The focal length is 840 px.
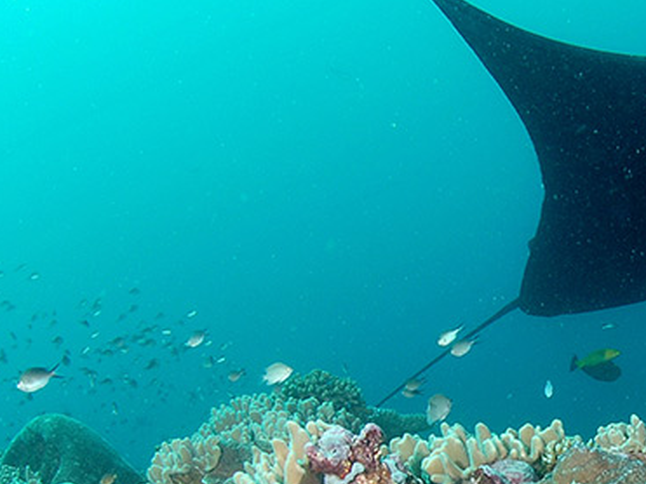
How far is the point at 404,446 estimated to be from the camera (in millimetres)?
3623

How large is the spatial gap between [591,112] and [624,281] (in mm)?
1422

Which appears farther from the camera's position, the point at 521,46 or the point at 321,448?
the point at 521,46

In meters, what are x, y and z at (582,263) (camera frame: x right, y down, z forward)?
(1.84, 0.16, 5.85)

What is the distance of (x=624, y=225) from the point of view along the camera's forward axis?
18.4ft

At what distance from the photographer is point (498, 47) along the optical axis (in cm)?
504

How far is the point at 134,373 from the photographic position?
237ft

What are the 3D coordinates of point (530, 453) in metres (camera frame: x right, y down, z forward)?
(0.84, 0.88, 3.42)

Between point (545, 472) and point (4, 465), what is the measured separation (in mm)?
5974

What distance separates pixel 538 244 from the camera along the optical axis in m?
5.97

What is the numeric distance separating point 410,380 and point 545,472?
5.51 m

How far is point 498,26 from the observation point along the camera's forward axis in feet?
16.0

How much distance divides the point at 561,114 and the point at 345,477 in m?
3.19

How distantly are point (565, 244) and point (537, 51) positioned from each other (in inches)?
60.1

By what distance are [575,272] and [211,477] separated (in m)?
2.70

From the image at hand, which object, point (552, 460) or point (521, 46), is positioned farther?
point (521, 46)

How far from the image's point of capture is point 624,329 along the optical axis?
58446 millimetres

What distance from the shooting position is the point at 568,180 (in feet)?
18.4

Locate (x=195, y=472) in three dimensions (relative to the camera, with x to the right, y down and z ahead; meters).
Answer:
(-0.64, 1.29, 5.19)

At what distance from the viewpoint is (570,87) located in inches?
201
